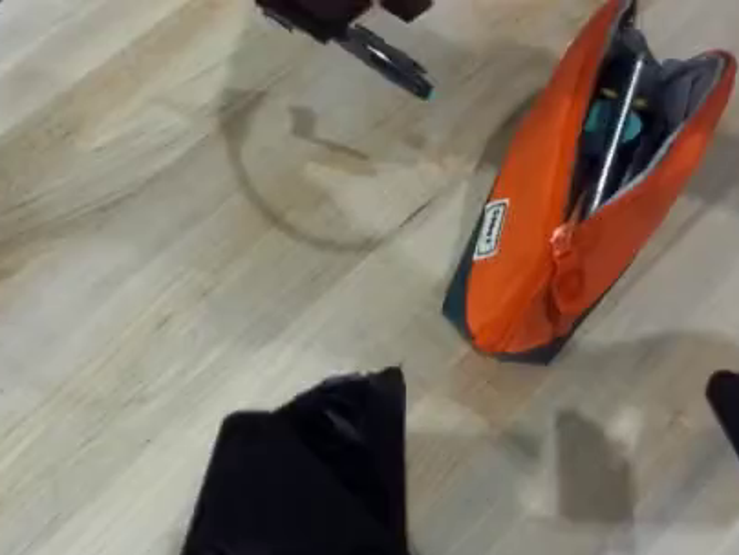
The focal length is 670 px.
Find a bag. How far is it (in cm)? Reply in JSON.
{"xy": [546, 257], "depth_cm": 34.2}
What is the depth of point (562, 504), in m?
0.401
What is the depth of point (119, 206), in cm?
43.4
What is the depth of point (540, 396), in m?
0.416
